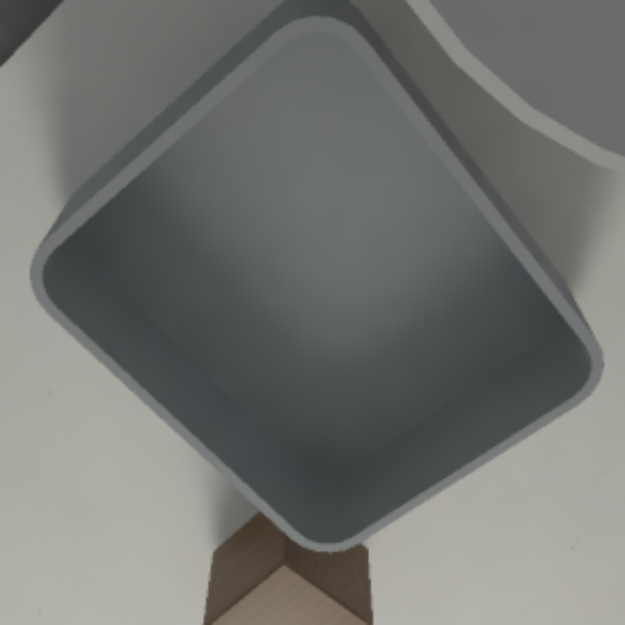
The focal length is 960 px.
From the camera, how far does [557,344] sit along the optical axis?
259 mm

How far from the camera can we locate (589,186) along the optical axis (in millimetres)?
250

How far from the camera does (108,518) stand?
0.975 ft

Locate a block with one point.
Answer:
(287, 598)

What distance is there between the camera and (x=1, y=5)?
23.3 centimetres

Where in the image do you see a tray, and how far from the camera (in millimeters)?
(317, 282), 258 millimeters

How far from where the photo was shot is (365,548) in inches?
11.81

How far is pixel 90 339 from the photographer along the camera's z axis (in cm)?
23.0
